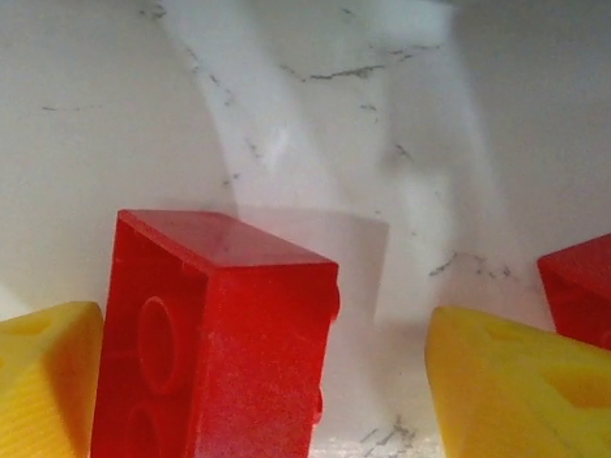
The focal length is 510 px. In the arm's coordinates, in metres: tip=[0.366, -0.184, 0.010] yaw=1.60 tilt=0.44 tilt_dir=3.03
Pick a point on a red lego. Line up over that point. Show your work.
Red lego: at (218, 358)
Spot straight below the gripper: (267, 331)
Gap right in the image ≈ -0.008 m
Gap up in the image ≈ 0.007 m (measured in the arm's xy plane; from this camera angle, the point appears below the landing spot)
Image right, in the arm's axes = (cos(yaw), sin(yaw)) = (cos(1.60), sin(1.60)) = (-0.029, 1.000)
Image up, in the arm's axes = (-sin(yaw), cos(yaw)) = (-1.000, -0.029)
Move = gap right × image right + gap up × image up = -0.008 × (-0.029, 1.000) + 0.007 × (-1.000, -0.029) = (-0.007, -0.008) m
Target = tip + move = (0.366, -0.184) + (-0.007, -0.008) = (0.359, -0.192) m
Distance to move = √((-0.007)² + (-0.008)²) = 0.011 m
Lined up before the move (within 0.02 m)? 0.011 < 0.02, so yes
